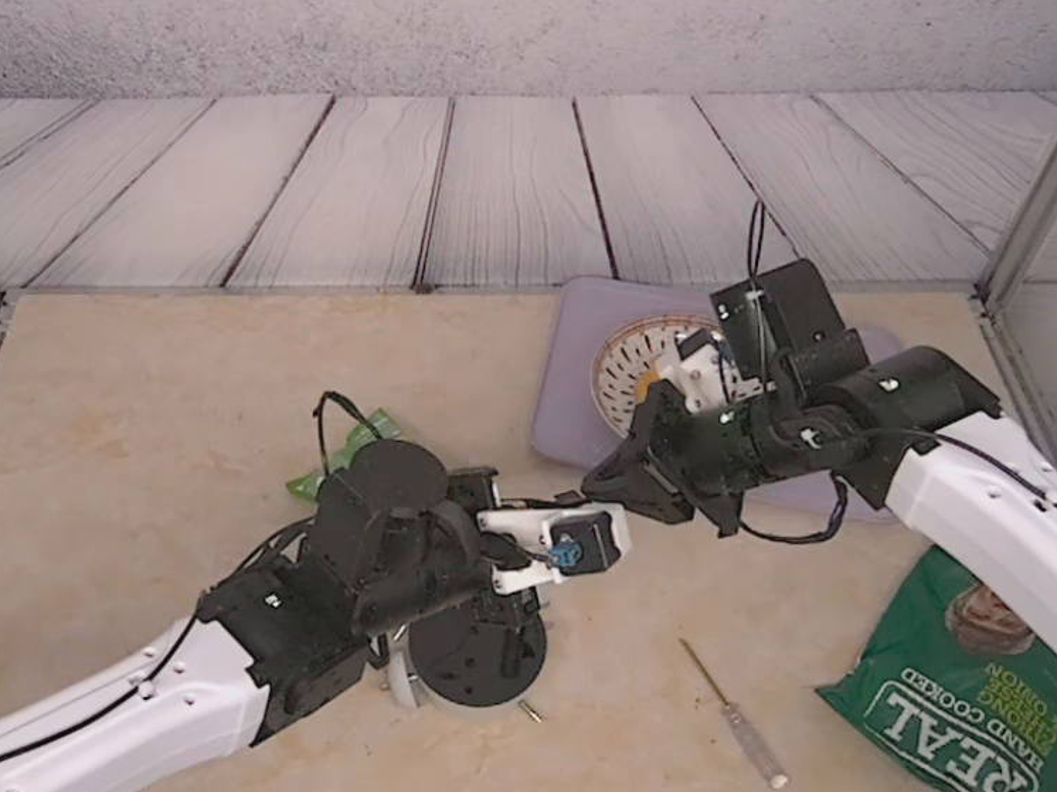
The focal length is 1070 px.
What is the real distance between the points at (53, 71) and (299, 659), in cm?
73.2
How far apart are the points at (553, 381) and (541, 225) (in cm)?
18.5
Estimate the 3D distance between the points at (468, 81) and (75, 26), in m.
0.381
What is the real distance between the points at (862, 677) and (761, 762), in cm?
11.9
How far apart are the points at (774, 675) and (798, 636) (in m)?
0.048
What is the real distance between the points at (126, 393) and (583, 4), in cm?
61.9
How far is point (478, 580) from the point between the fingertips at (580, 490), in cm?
14.4
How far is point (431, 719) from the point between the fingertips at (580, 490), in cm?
26.8
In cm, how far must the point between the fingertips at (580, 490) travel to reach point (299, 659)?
28.2
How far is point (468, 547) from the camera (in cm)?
66.3
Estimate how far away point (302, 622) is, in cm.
59.4
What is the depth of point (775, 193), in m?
1.169
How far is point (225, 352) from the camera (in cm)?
119.9
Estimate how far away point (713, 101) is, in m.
1.085
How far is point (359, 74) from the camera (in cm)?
106.5
